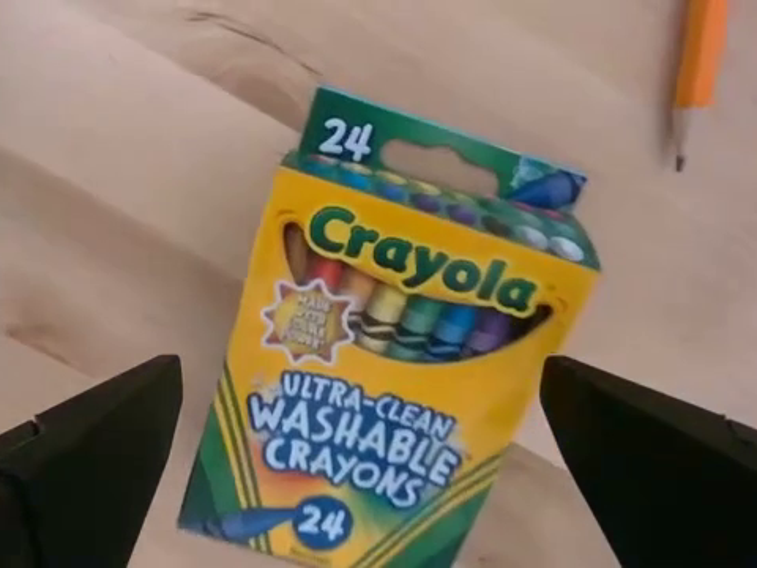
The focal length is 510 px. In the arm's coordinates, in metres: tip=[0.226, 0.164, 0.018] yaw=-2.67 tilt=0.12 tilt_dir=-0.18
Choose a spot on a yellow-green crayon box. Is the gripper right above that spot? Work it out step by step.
Yellow-green crayon box: at (420, 281)
Where the gripper would land: (378, 371)
Gap right in the picture ≈ 0.008 m
Gap up in the picture ≈ 0.021 m
Picture right, in the arm's axes = (cos(yaw), sin(yaw)) = (cos(-2.67), sin(-2.67)) = (-0.891, -0.454)
Picture up, in the arm's axes = (-sin(yaw), cos(yaw)) = (0.454, -0.891)
Move = gap right × picture right + gap up × picture up = 0.008 × (-0.891, -0.454) + 0.021 × (0.454, -0.891) = (0.002, -0.022) m
Target = tip + move = (0.226, 0.164) + (0.002, -0.022) = (0.228, 0.142) m
Length of the move = √(0.002² + (-0.022)²) = 0.022 m
Lined up (within 0.02 m)? 0.022 ≥ 0.02, so no
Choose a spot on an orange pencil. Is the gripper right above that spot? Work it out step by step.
Orange pencil: at (696, 70)
Where the gripper would land: (378, 371)
Gap right in the picture ≈ 0.068 m
Gap up in the picture ≈ 0.064 m
Picture right, in the arm's axes = (cos(yaw), sin(yaw)) = (cos(-2.67), sin(-2.67)) = (-0.891, -0.454)
Picture up, in the arm's axes = (-sin(yaw), cos(yaw)) = (0.454, -0.891)
Move = gap right × picture right + gap up × picture up = 0.068 × (-0.891, -0.454) + 0.064 × (0.454, -0.891) = (-0.032, -0.088) m
Target = tip + move = (0.226, 0.164) + (-0.032, -0.088) = (0.194, 0.076) m
Length of the move = √((-0.032)² + (-0.088)²) = 0.094 m
Lined up (within 0.02 m)? 0.094 ≥ 0.02, so no
